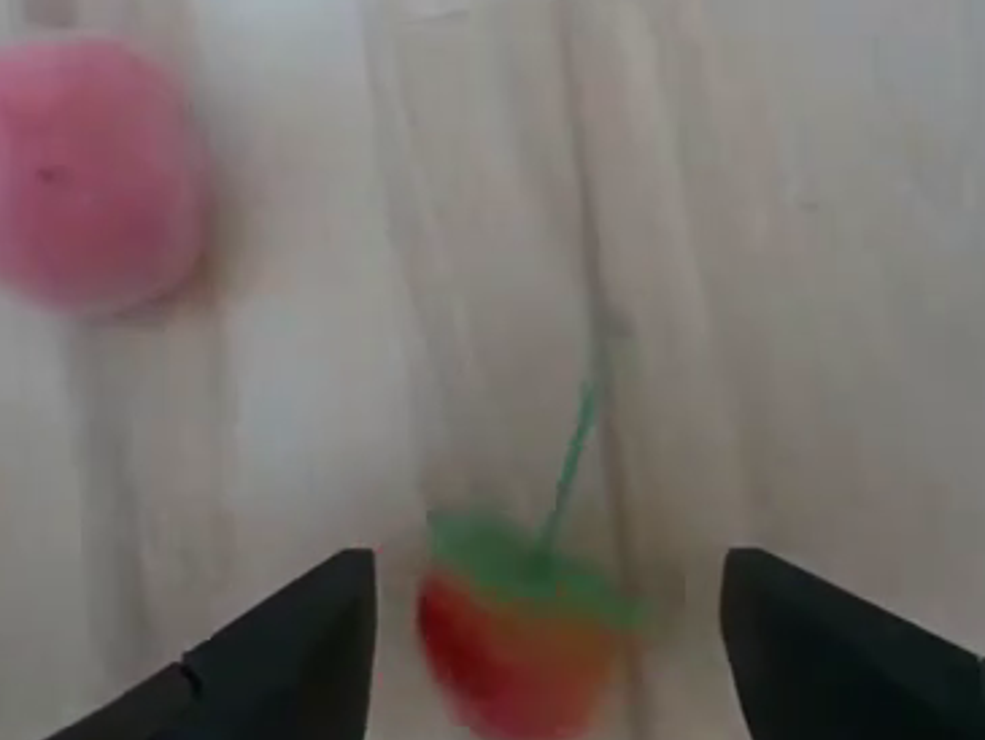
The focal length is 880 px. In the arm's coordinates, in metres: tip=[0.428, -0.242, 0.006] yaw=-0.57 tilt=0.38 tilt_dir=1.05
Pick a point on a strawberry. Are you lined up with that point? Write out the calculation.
Strawberry: at (516, 663)
Where the gripper would land: (554, 589)
Offset right in the picture ≈ -0.005 m
Offset up in the picture ≈ -0.009 m
Picture right, in the arm's axes = (cos(yaw), sin(yaw)) = (cos(-0.57), sin(-0.57)) = (0.842, -0.540)
Picture up, in the arm's axes = (-sin(yaw), cos(yaw)) = (0.540, 0.842)
Move = offset right × picture right + offset up × picture up = -0.005 × (0.842, -0.540) + (-0.009) × (0.540, 0.842) = (-0.009, -0.005) m
Goal = tip + move = (0.428, -0.242) + (-0.009, -0.005) = (0.419, -0.247) m
Distance to move = √((-0.009)² + (-0.005)²) = 0.010 m
Lined up (within 0.02 m)? 0.010 < 0.02, so yes
